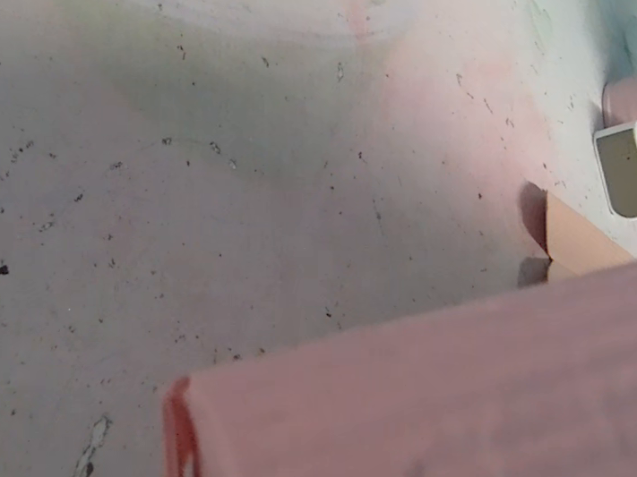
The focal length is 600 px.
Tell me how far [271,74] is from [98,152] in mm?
92

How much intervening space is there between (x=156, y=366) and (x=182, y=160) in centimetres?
6.6

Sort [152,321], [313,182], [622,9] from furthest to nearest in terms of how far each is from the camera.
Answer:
1. [622,9]
2. [313,182]
3. [152,321]

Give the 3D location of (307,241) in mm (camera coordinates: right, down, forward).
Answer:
(-7, 2, 244)

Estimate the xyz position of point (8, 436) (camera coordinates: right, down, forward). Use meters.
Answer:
(-0.080, 0.048, 0.143)

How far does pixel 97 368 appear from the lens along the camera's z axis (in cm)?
16.5

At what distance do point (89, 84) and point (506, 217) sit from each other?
26.7 cm

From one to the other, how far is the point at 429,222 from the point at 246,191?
12.1 centimetres

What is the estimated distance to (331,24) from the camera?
0.28 m

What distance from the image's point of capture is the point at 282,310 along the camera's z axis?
0.23 metres

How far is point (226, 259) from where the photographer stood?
0.690 feet

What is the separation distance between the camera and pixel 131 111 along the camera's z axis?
0.19m

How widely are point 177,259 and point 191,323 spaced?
0.065 feet

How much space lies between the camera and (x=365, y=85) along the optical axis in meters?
0.30

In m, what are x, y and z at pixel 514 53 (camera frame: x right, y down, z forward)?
(0.123, -0.114, 0.435)

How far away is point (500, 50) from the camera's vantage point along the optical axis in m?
0.42

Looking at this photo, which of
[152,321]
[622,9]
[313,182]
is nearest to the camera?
[152,321]

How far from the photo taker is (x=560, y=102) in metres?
0.47

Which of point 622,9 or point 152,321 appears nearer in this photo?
point 152,321

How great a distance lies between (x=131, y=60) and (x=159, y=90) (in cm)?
1.4

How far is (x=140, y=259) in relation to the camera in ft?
0.60
